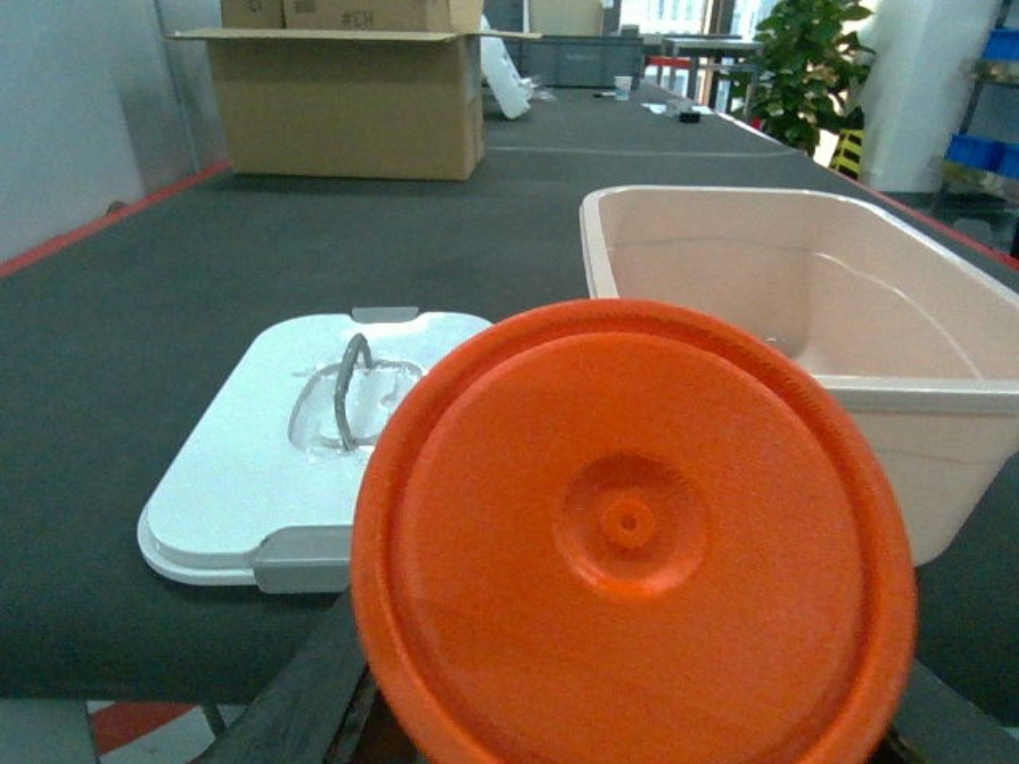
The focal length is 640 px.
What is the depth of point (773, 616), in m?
0.062
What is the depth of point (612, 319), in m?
0.064
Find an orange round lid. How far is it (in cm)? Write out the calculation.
Location: (631, 548)
Endpoints: (354, 532), (903, 532)
Apparent span = 903 - 354 = 549 px
Real span ≈ 5.4 cm
Distance from the camera = focal length · real span / apparent span = 640 · 5.4 / 549 = 6.3 cm
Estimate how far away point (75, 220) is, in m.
0.958
